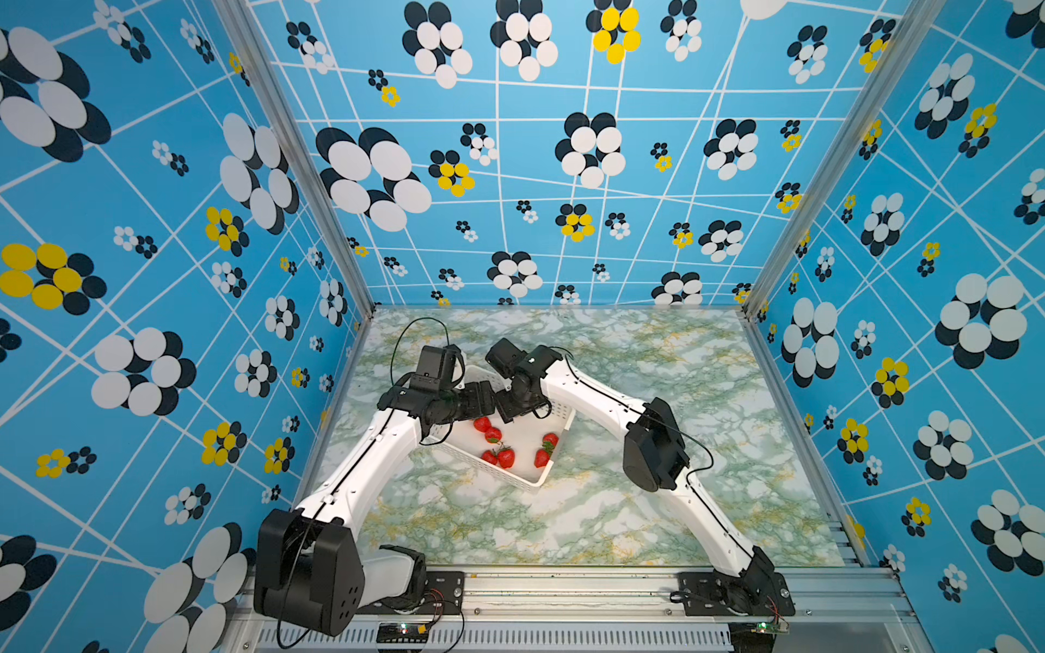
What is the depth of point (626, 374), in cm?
107.4
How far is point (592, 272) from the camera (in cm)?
117.8
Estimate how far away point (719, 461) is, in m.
0.924
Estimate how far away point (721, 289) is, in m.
1.210
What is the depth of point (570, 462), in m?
0.920
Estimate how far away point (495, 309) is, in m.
1.233
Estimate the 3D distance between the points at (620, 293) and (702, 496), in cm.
71.8
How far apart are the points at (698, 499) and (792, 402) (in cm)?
62.1
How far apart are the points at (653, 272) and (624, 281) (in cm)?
8.6
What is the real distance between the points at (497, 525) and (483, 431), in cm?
21.0
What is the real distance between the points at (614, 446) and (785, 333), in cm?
60.1
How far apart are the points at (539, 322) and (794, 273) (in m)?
0.698
